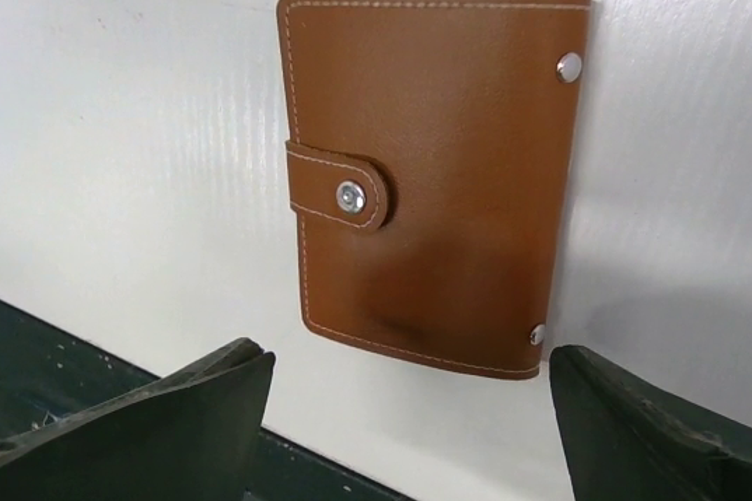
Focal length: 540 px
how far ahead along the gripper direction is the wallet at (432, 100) Looks like 5 centimeters.
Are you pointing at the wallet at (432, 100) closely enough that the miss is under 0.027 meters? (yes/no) no
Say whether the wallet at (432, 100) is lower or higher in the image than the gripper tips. The wallet at (432, 100) is higher in the image.
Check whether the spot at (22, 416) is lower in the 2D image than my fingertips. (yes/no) Yes.
